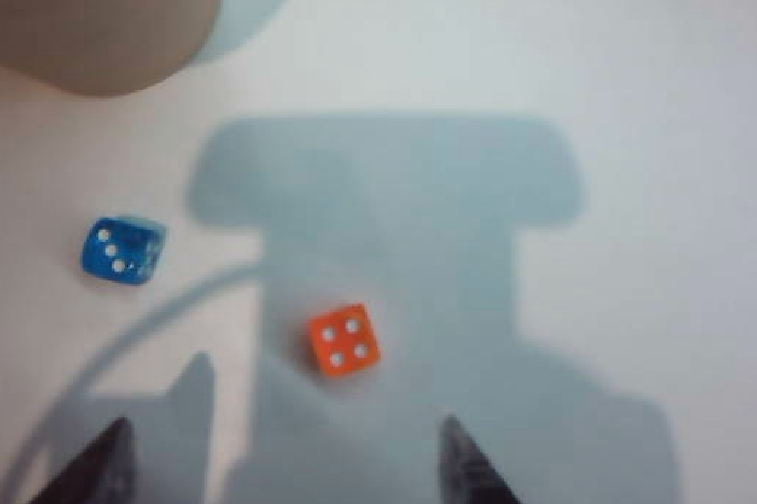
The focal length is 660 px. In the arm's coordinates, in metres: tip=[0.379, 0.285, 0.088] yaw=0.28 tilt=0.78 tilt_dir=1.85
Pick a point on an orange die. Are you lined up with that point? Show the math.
Orange die: pixel (344, 341)
Spot straight below the gripper: (307, 384)
Offset right in the picture ~ 0.007 m
Offset up in the picture ~ 0.009 m
Picture right, in the arm's axes = (cos(yaw), sin(yaw)) = (cos(0.28), sin(0.28)) = (0.961, 0.276)
Picture up, in the arm's axes = (-sin(yaw), cos(yaw)) = (-0.276, 0.961)
Move = offset right * picture right + offset up * picture up = 0.007 * (0.961, 0.276) + 0.009 * (-0.276, 0.961) = (0.004, 0.011) m
New position = tip + move = (0.379, 0.285) + (0.004, 0.011) = (0.383, 0.296) m
Length of the move = sqrt(0.004**2 + 0.011**2) = 0.012 m
Lined up (within 0.02 m)? 0.012 < 0.02, so yes
